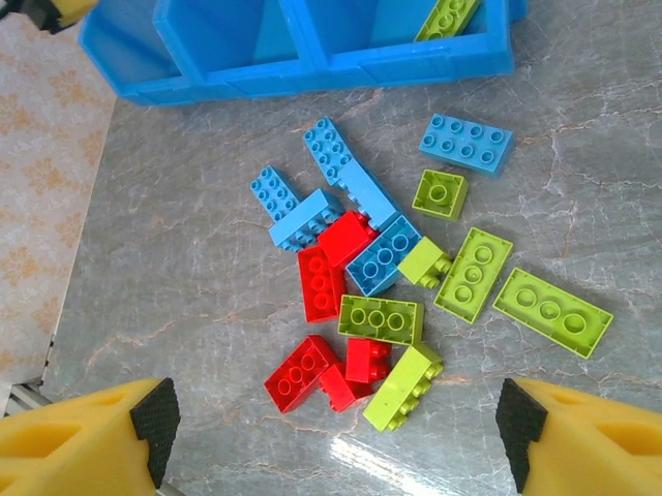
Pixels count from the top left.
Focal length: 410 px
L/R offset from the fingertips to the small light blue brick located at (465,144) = 98 millimetres to the right
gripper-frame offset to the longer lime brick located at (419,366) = 58 millimetres to the right; 126 millimetres down; 147 millimetres forward
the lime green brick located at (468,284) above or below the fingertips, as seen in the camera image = above
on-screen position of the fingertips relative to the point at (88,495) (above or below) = above
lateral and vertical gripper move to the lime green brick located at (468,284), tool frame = 97 millimetres to the right; 84 millimetres down
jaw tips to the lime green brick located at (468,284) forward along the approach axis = 185 millimetres
